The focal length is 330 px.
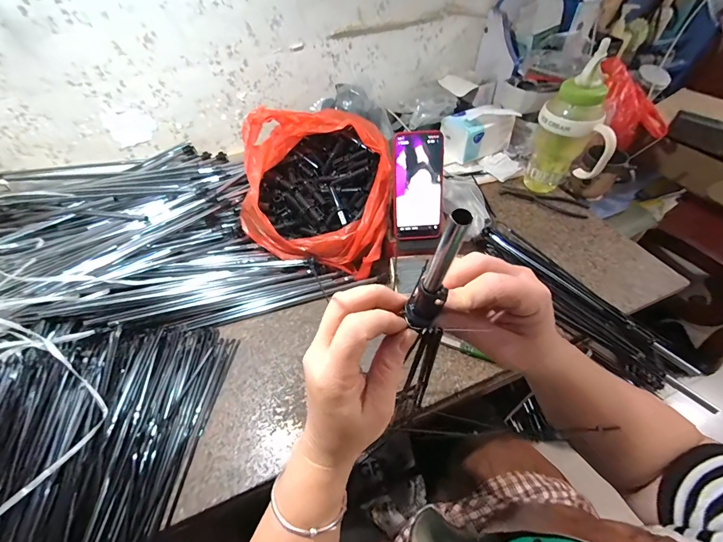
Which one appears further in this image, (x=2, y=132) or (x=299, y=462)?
(x=2, y=132)

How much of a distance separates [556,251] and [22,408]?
81.7 centimetres

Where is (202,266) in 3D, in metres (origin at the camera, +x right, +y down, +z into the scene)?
(-0.272, -0.008, 0.559)

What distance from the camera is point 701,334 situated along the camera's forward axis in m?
1.265

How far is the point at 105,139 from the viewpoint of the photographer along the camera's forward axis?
0.639 m

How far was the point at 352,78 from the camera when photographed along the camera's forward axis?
2.454 feet

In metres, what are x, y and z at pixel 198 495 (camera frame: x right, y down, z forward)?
(-0.185, 0.255, 0.371)

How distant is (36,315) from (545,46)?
43.26 inches

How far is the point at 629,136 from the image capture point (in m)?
0.782

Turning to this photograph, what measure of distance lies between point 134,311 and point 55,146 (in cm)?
39.5

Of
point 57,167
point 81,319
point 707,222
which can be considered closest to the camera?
point 81,319

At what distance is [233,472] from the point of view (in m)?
0.385

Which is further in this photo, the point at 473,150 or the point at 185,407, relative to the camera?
the point at 473,150

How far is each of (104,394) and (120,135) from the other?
1.665 ft

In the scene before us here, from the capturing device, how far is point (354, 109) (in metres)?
0.692

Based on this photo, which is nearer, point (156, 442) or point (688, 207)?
point (156, 442)

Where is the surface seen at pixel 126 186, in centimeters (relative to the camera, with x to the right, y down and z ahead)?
(-44.8, -16.1, 62.3)

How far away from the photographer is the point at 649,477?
27.4 centimetres

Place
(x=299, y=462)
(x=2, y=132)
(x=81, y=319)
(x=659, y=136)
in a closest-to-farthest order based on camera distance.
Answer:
1. (x=299, y=462)
2. (x=81, y=319)
3. (x=2, y=132)
4. (x=659, y=136)

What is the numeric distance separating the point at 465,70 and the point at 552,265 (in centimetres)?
60.2

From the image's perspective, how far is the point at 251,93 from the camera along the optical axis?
68.5 cm

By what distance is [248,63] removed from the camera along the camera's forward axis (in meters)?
0.648

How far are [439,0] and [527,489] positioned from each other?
3.083 feet
